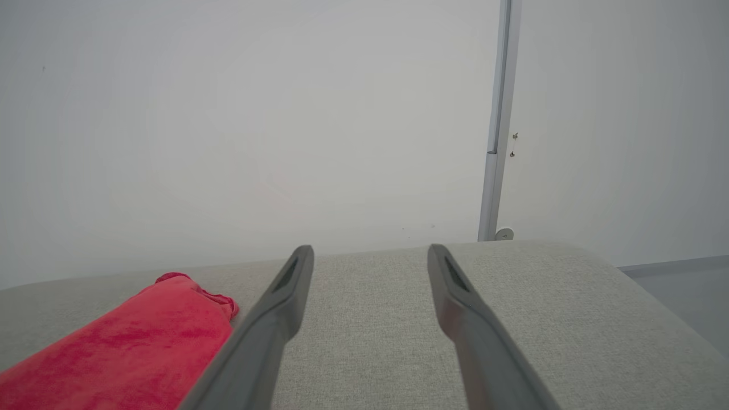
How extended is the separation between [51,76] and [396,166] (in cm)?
61.3

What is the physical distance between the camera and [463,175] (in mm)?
570

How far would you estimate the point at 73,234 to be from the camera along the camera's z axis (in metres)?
0.57

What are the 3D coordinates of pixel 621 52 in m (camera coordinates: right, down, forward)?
(0.505, -0.296, 0.526)

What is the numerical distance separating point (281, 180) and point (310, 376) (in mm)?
372

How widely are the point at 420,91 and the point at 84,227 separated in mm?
730

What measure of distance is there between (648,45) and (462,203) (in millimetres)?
477

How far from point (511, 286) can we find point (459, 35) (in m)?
0.40

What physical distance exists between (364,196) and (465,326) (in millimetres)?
505

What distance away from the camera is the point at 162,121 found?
1.601ft

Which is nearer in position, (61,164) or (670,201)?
(61,164)

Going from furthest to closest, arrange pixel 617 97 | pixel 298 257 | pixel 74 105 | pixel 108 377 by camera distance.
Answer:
pixel 617 97 → pixel 74 105 → pixel 108 377 → pixel 298 257

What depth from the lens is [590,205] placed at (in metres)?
0.67

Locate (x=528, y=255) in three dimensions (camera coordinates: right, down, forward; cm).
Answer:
(24.6, 7.7, 41.7)

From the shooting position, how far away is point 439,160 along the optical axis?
55.4 centimetres

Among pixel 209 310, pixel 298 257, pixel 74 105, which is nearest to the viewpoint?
pixel 298 257

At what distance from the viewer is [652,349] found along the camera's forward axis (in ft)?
0.86

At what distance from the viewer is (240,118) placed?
1.627 feet

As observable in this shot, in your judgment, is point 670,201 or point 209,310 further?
point 670,201

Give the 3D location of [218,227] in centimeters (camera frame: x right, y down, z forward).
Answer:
(-29.9, 5.0, 58.4)

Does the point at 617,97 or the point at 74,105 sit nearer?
the point at 74,105

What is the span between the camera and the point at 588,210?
672 millimetres

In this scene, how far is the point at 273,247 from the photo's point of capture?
2.009 feet
